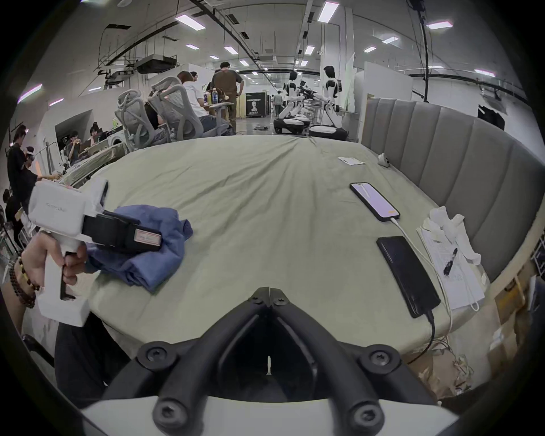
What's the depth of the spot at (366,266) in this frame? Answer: Estimated at 22.9 centimetres.
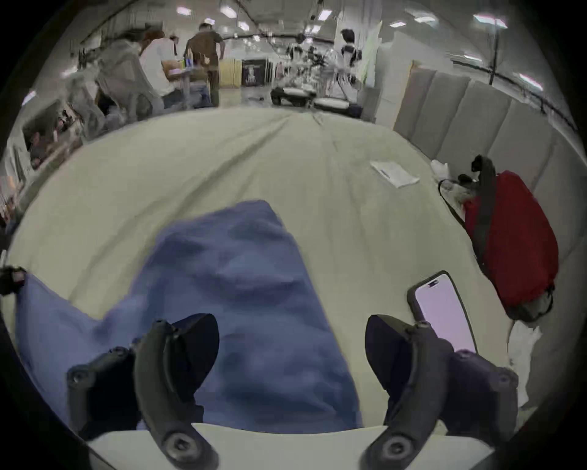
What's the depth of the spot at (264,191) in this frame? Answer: Estimated at 22.2 centimetres.
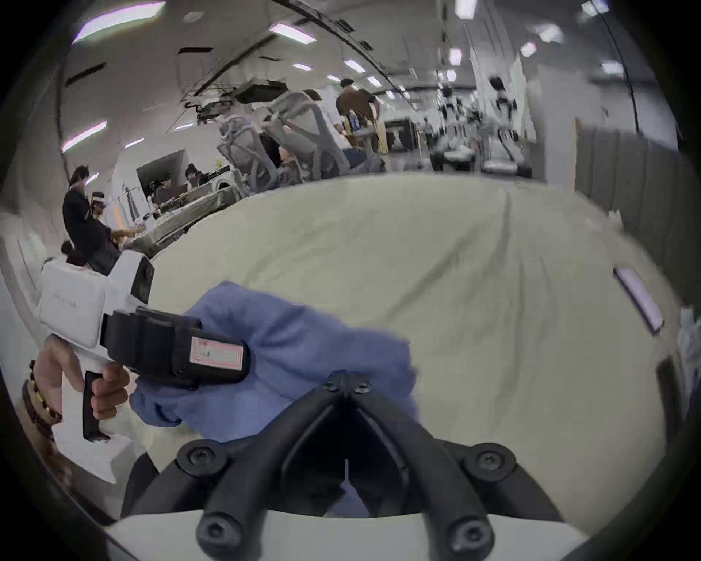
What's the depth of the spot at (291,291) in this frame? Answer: Estimated at 29.4 centimetres.
